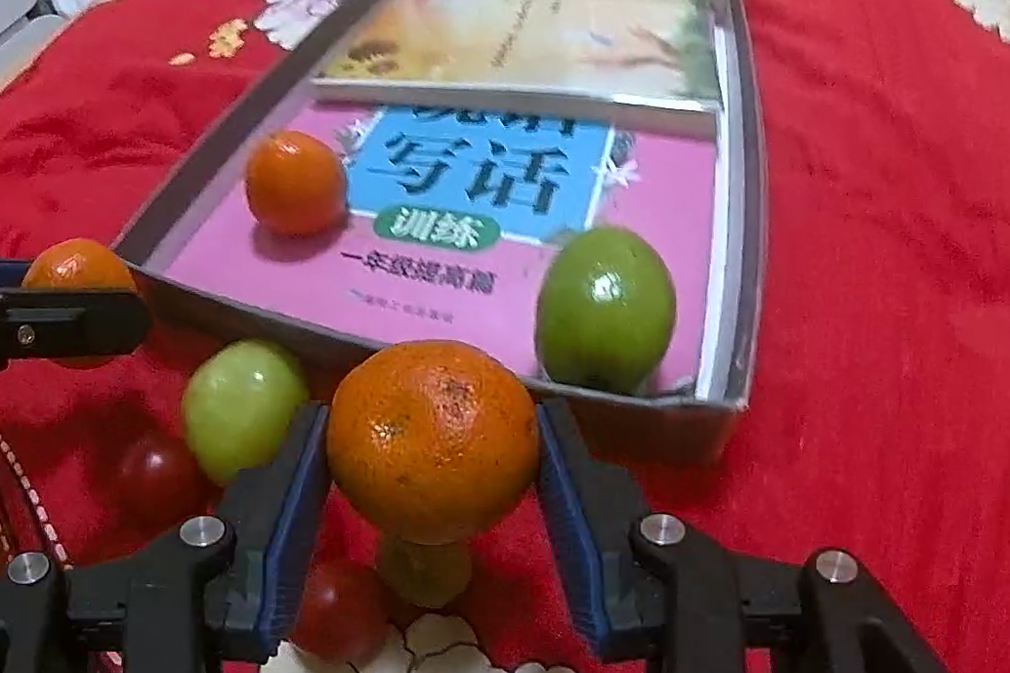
Operator: In relation to the grey shallow box located at <677, 425>, is the orange located at <433, 434> right or left in the image?
Robot: left
Operator: To bring the orange located at <433, 434> to the green fruit located at <607, 293>, should the robot move it toward the left or the right side of the image?
Robot: right
Operator: Is the green fruit located at <607, 293> too wide relative to a 5.1 cm gripper opening? Yes or no?
Robot: no
Operator: Is a gripper opening of 2 cm too small to fit around the orange located at <433, 434>? Yes or no?
Robot: yes
Operator: If the orange located at <433, 434> stays put, does the green fruit located at <607, 293> need a nudge closer to the camera or farther from the camera to meet it?
Robot: closer
